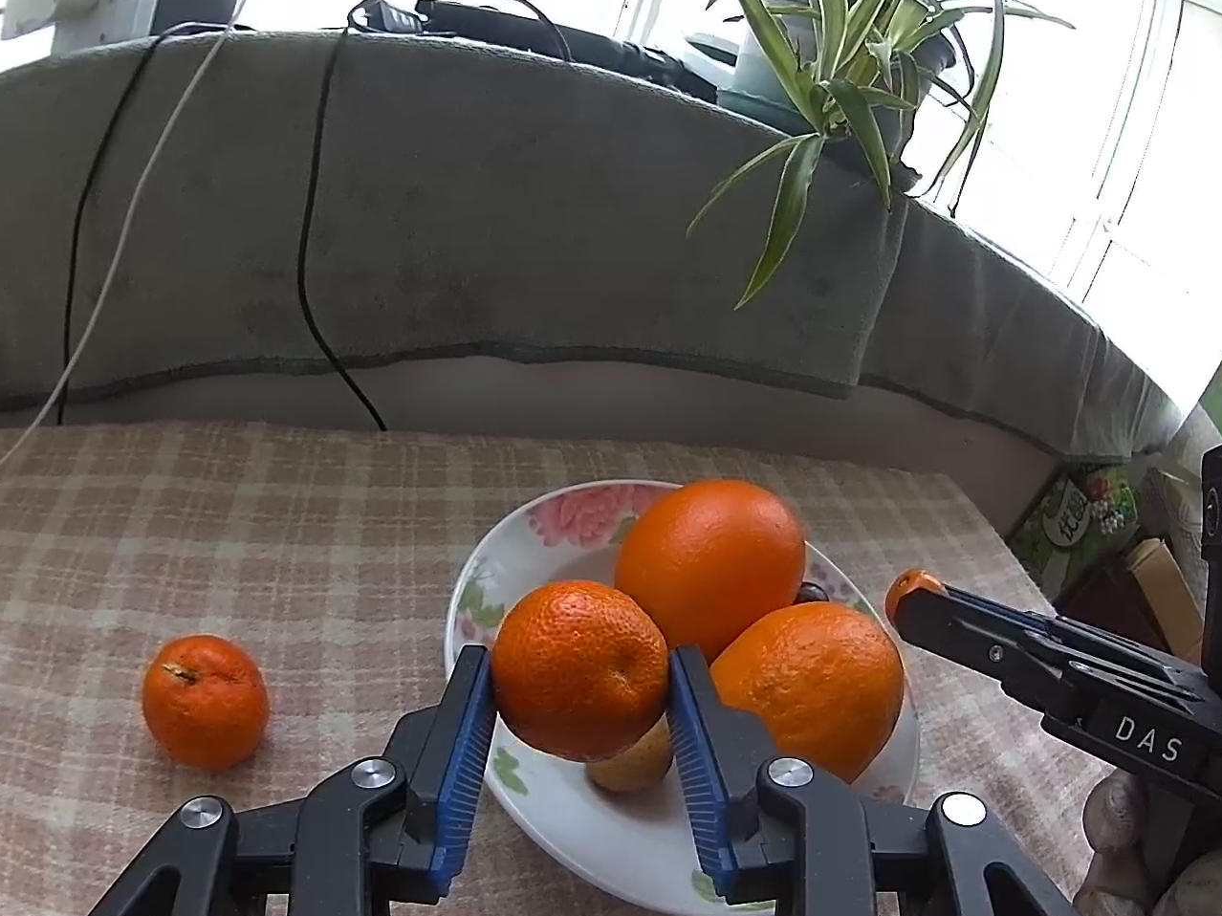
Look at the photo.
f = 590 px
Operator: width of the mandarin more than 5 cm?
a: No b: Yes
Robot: a
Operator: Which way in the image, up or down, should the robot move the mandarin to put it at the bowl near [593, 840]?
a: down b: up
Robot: a
